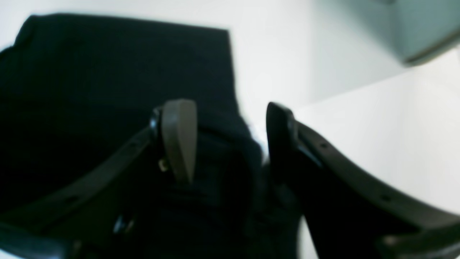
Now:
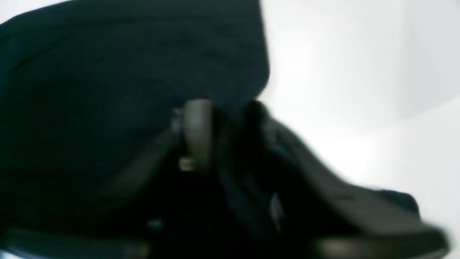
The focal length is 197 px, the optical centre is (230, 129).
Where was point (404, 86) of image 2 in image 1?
[320, 85]
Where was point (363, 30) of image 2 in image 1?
[298, 53]
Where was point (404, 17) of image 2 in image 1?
[319, 49]
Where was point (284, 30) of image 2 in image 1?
[255, 47]
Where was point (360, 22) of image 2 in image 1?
[296, 49]
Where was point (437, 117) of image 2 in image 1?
[338, 104]
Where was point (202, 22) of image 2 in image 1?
[206, 36]
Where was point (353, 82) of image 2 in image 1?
[292, 80]
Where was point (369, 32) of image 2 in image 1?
[301, 54]
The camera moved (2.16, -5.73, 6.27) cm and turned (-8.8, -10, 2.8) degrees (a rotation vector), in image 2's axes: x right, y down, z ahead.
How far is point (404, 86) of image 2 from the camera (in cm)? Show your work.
Same point in image 1: (320, 85)
Lens distortion: small
With the camera's turn undone = (320, 85) rotated by (8.8, 10, -2.8) degrees = (369, 39)
Shift in y = 39 - 86 = -47 px
Pixels from centre = 39 - 129 = -90 px
Depth = (focal length · move down - pixels from centre · move ahead) / shift = (197 · (-5.73) - (-90) · 6.27) / (-47) = (-1128.81 - (-564.3)) / (-47) = -564.51 / (-47) = 12.0 cm
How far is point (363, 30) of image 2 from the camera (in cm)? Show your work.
Same point in image 1: (298, 53)
Lens distortion: small
With the camera's turn undone = (298, 53) rotated by (8.8, 10, -2.8) degrees = (342, 2)
Shift in y = 2 - 30 = -28 px
Pixels from centre = 2 - 129 = -127 px
Depth = (focal length · move down - pixels from centre · move ahead) / shift = (197 · (-5.73) - (-127) · 6.27) / (-28) = (-1128.81 - (-796.29)) / (-28) = -332.52 / (-28) = 11.9 cm
